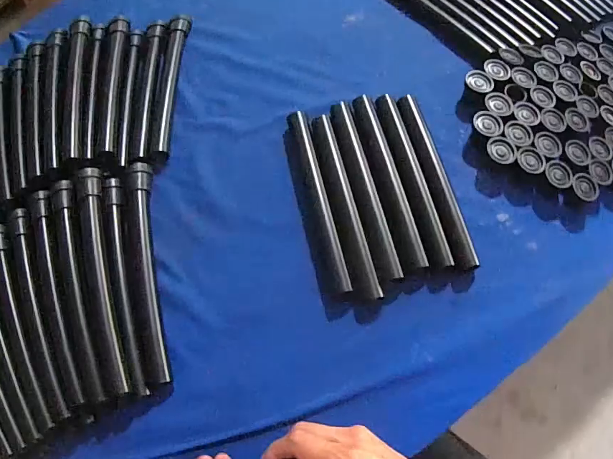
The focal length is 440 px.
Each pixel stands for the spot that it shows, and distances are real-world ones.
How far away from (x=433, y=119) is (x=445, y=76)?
8.0cm

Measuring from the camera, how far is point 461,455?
1.575 feet

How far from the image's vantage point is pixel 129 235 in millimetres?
455

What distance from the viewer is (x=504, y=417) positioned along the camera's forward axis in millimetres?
943

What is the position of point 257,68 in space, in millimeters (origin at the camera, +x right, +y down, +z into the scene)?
(-69, -215, 556)

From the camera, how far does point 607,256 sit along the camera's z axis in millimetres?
422

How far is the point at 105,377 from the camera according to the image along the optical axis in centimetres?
37.3

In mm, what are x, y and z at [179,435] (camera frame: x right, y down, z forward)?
(-127, 191, 373)

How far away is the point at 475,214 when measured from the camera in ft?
1.485

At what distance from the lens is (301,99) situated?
53.1 centimetres

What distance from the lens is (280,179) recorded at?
19.19 inches

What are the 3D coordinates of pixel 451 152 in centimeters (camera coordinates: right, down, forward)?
(16.5, -9.3, 48.5)

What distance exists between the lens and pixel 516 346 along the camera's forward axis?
15.80 inches
